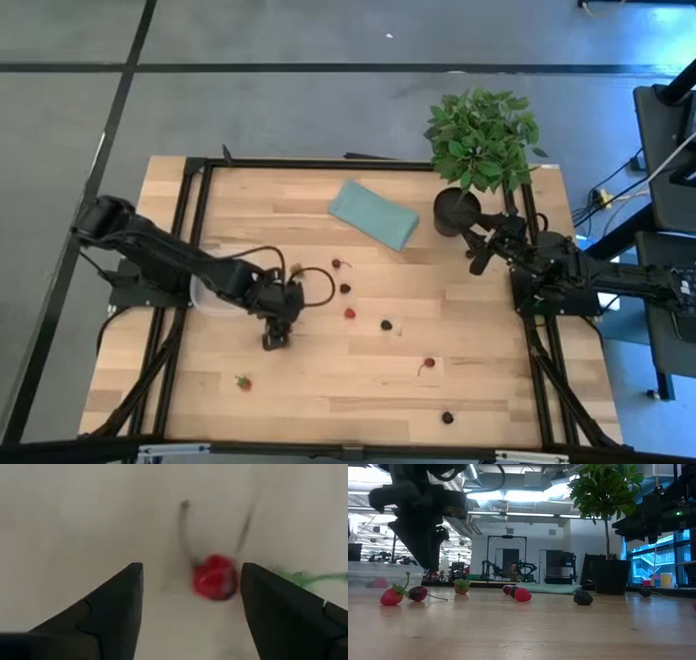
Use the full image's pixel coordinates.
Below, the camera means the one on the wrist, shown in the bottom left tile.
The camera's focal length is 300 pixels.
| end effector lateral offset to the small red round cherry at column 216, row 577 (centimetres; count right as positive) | +2 |
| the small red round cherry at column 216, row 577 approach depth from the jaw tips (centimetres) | 4 |
